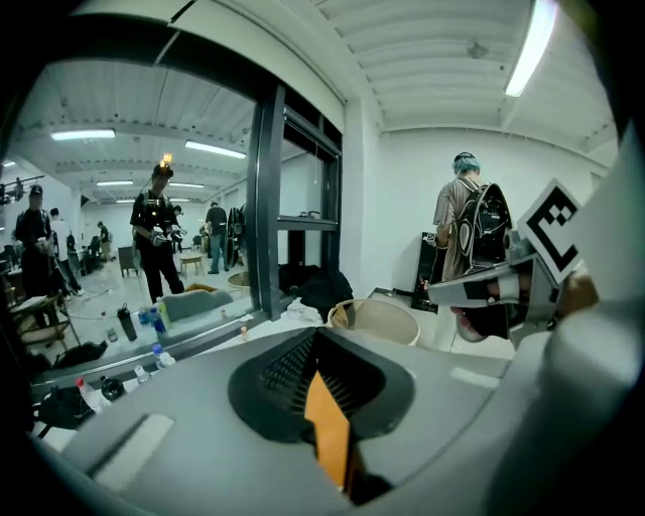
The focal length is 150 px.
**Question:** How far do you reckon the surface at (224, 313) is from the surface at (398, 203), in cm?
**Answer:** Estimated: 259.0 cm.

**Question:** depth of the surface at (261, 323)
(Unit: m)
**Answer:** Roughly 0.958 m.

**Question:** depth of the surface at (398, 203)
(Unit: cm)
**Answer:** About 216.4 cm from the camera.

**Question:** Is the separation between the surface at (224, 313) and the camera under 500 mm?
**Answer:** No.

